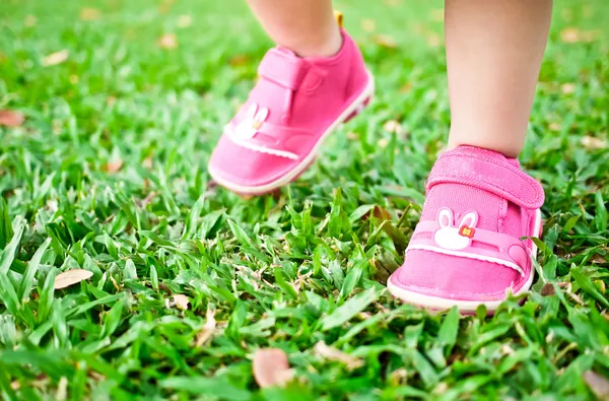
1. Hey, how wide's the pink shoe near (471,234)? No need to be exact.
About 6 centimetres across.
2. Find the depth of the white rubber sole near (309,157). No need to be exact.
Somewhere near 49 centimetres.
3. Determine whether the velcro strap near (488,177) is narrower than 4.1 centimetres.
yes
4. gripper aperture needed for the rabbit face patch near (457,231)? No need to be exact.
About 2 centimetres.
